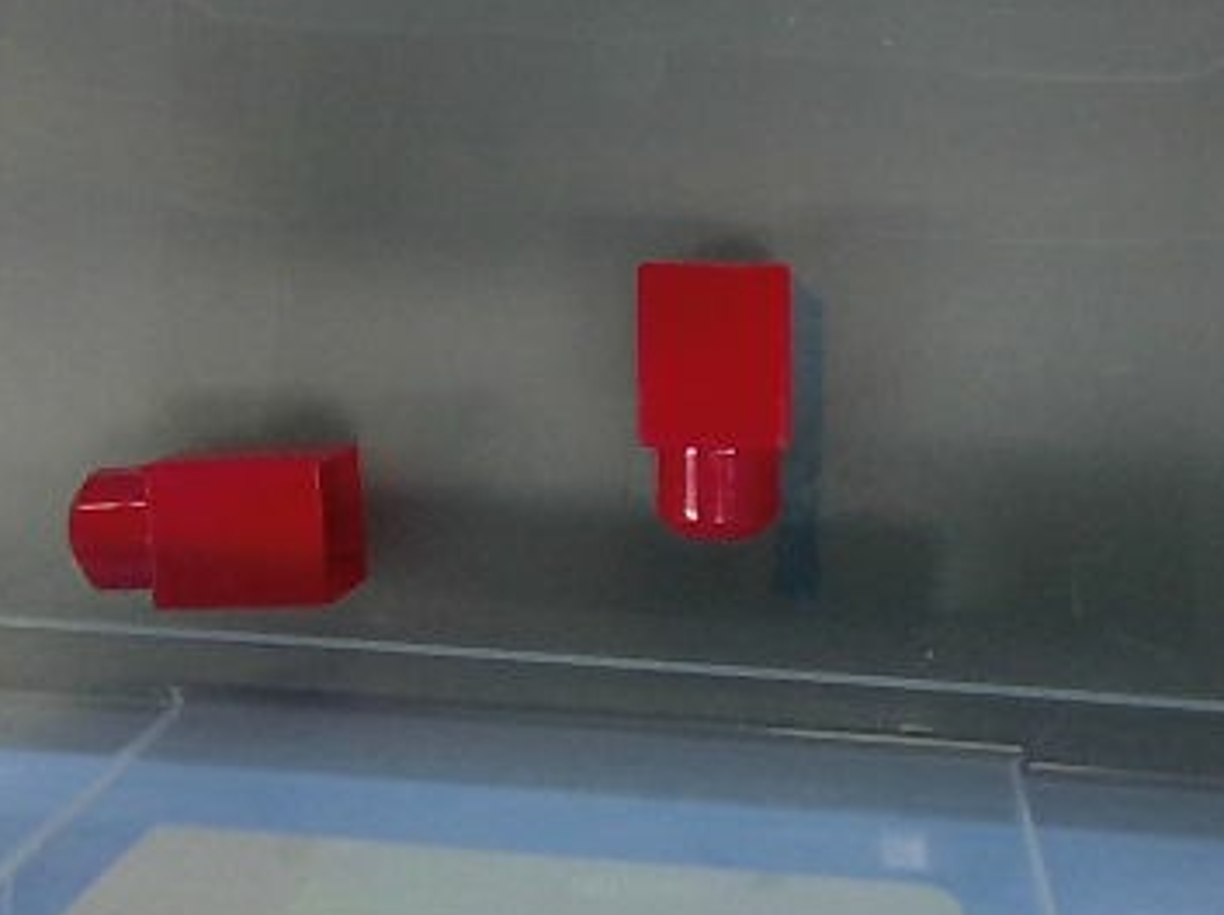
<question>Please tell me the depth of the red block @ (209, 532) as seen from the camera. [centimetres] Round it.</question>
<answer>32</answer>
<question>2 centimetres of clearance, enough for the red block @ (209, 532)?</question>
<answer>no</answer>
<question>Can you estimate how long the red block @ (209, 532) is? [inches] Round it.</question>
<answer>2</answer>
